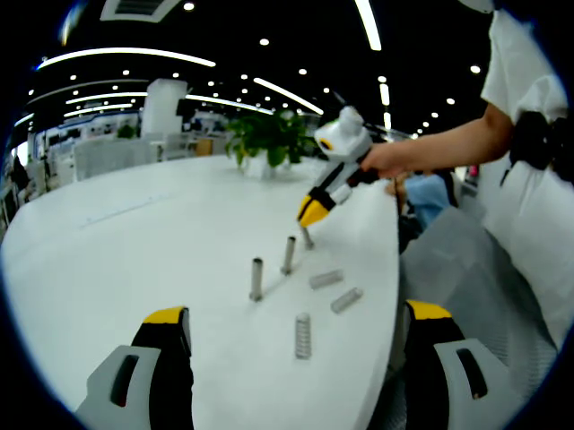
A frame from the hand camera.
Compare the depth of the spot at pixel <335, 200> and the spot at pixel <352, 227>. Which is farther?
Between the spot at pixel <335, 200> and the spot at pixel <352, 227>, the one lying at greater depth is the spot at pixel <352, 227>.

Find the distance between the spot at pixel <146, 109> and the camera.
The distance between the camera and the spot at pixel <146, 109> comes out to 331.7 cm.

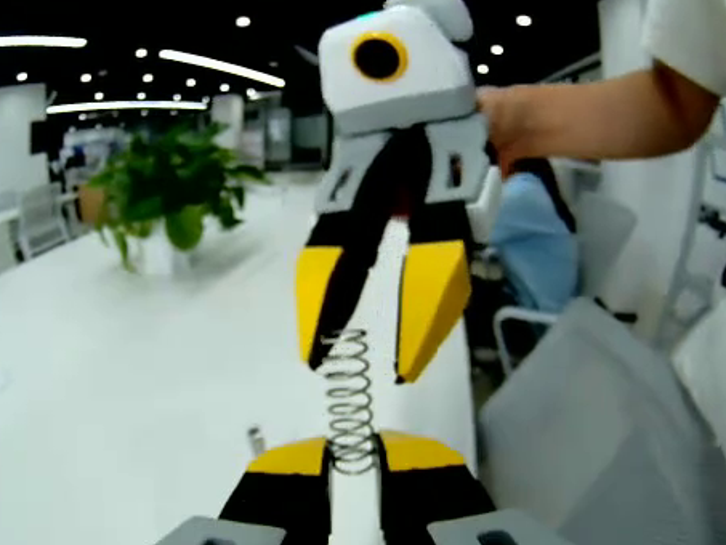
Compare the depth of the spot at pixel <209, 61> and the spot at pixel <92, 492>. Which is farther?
Between the spot at pixel <209, 61> and the spot at pixel <92, 492>, the one lying at greater depth is the spot at pixel <209, 61>.

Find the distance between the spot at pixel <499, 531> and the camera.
The distance between the camera and the spot at pixel <499, 531> comes out to 5.0 cm.

